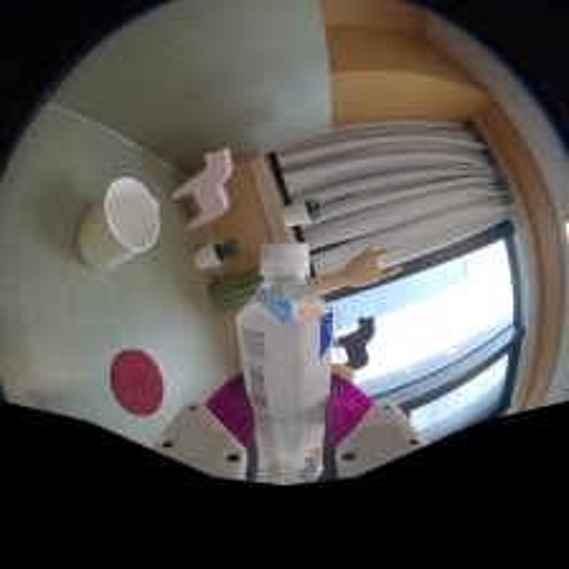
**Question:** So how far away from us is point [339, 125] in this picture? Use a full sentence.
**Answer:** The camera is separated from point [339, 125] by 79.0 centimetres.

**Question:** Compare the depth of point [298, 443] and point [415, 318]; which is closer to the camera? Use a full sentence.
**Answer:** In this photo, of point [298, 443] and point [415, 318], the one closer to the camera is point [298, 443].

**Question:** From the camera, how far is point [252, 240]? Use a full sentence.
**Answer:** In camera coordinates, point [252, 240] has a depth of 54.1 centimetres.

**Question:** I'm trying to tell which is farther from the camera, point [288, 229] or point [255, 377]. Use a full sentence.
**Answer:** Of point [288, 229] and point [255, 377], the one sitting further away is point [288, 229].

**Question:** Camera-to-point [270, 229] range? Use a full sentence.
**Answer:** The z-distance from the camera to point [270, 229] is 53.2 centimetres.

